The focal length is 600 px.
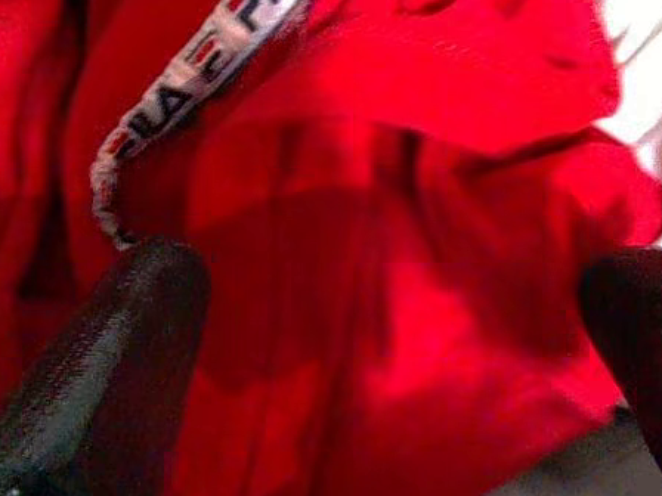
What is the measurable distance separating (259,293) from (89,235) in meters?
0.04

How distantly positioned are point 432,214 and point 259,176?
1.64 inches

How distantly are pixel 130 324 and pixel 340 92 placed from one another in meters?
0.07

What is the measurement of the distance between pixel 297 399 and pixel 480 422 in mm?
44

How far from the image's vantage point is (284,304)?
14.1 centimetres

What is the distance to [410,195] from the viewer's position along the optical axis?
0.472 feet

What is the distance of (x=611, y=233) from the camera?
129 mm

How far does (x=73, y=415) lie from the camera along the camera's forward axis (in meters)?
0.06

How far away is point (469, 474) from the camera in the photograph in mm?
138

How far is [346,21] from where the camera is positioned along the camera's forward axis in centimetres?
13.1

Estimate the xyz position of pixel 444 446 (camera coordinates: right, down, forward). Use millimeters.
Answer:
(26, 47, 139)

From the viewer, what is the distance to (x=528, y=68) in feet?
0.46

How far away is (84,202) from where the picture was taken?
14.2 cm

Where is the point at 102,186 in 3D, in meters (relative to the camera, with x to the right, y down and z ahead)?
(-0.055, -0.015, 0.143)
